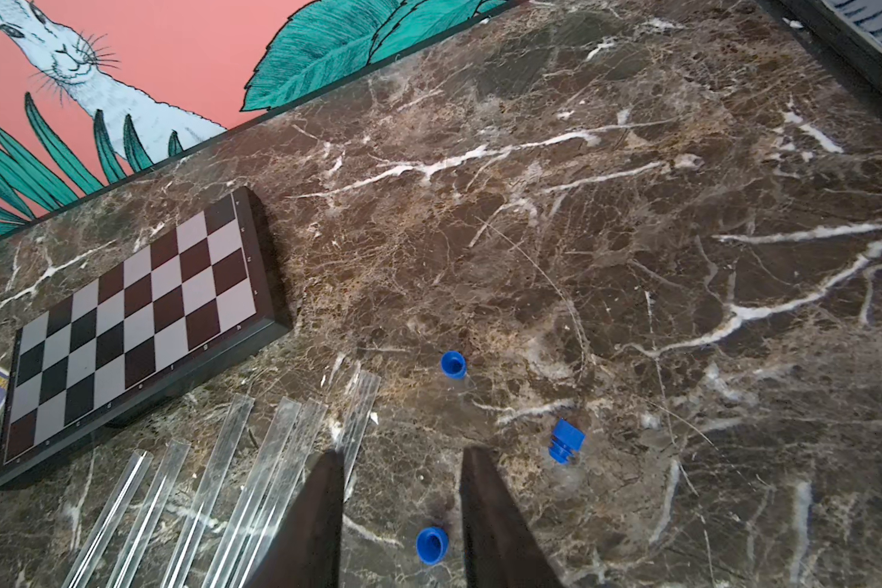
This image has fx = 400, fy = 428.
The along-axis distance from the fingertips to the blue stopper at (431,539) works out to 7.3 centimeters.
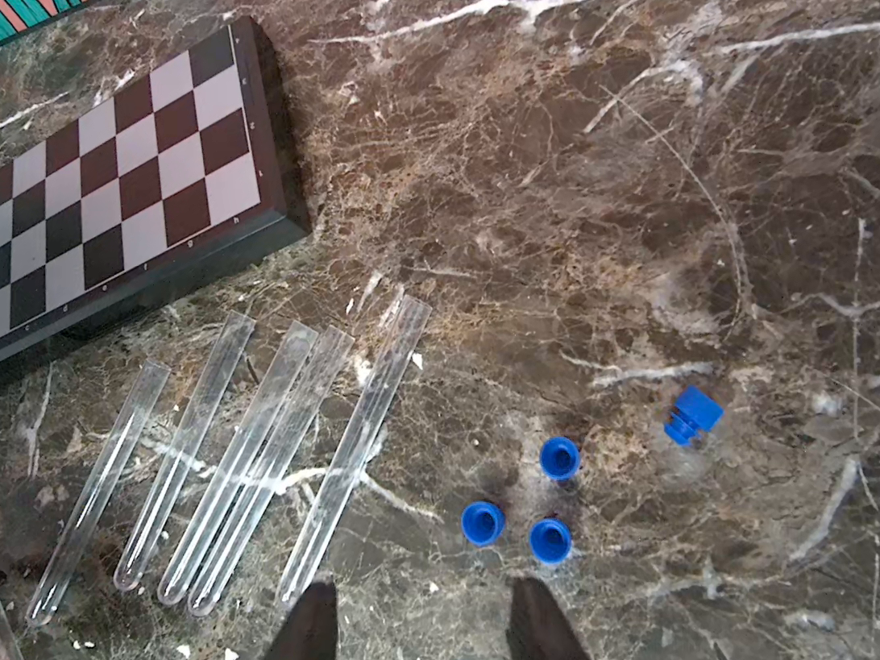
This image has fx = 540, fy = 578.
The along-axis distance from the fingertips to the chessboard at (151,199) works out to 25.7 centimeters.
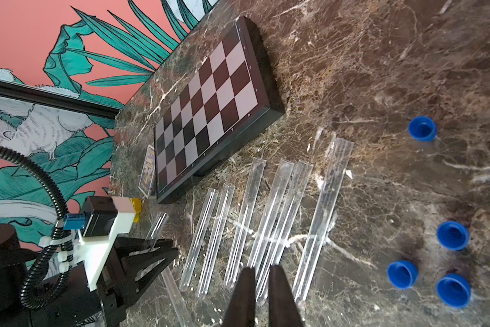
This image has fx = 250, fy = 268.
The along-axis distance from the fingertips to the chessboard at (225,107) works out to 24.4 centimeters.
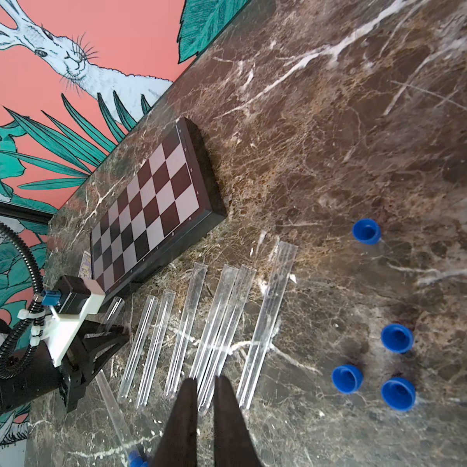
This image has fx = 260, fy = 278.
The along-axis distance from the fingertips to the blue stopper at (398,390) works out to 4.4 centimeters.
